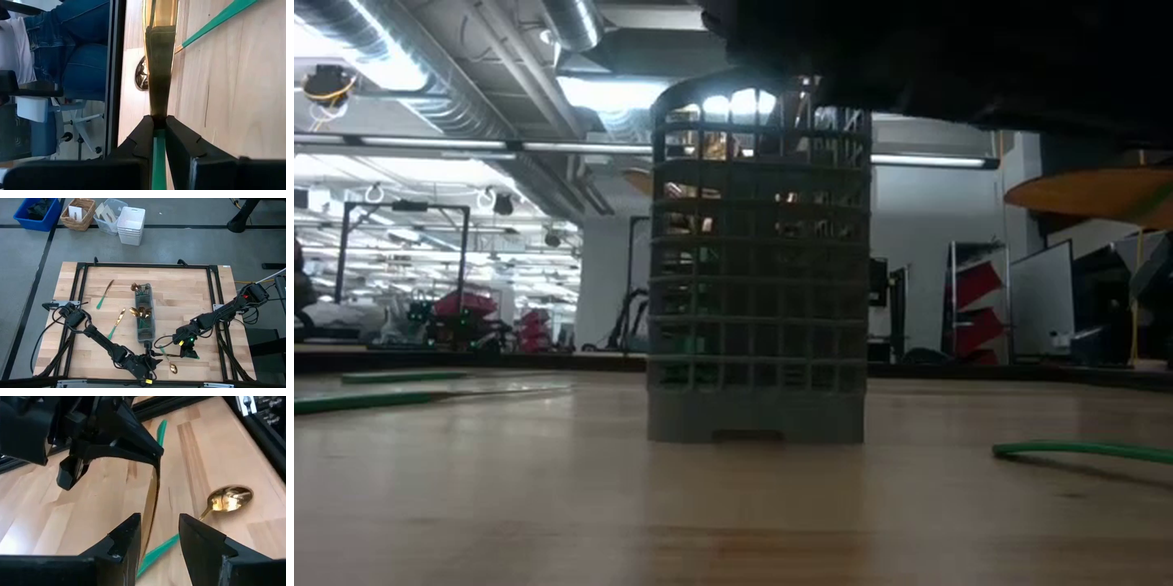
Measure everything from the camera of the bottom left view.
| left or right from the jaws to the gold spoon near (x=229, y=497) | Right |
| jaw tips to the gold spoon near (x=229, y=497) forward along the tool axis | 7.9 centimeters |
